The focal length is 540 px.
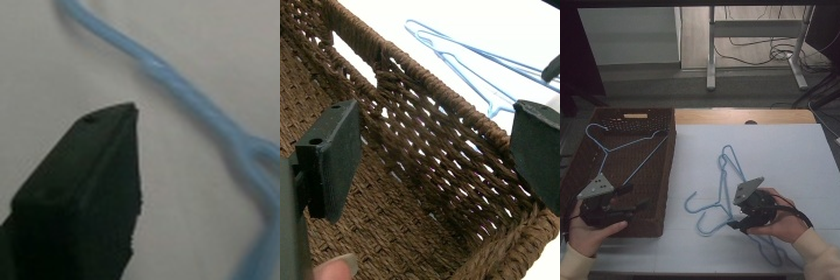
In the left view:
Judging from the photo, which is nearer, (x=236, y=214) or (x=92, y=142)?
(x=92, y=142)

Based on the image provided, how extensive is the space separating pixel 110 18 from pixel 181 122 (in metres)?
0.038

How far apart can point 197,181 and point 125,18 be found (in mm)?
53

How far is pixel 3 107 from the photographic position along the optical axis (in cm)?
15.9

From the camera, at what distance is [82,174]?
78 mm

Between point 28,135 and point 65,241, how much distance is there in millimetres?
88

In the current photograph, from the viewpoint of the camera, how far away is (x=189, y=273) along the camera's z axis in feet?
0.465

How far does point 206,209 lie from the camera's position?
14.5cm

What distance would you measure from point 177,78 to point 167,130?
0.015 m

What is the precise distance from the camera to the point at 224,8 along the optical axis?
0.157 metres

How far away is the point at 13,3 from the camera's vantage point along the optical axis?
0.166m

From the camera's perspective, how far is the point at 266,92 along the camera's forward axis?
0.149 m

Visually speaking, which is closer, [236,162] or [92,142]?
[92,142]

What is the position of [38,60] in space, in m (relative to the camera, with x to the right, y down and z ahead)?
(-0.028, -0.023, 0.161)

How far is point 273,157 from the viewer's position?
145 millimetres

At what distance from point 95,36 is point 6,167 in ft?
0.145

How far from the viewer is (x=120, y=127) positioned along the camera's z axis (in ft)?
0.305

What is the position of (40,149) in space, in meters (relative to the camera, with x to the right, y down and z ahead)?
(-0.026, 0.003, 0.155)

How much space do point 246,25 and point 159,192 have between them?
0.178 feet

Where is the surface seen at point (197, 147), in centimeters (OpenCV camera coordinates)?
(1.6, 0.2, 14.9)
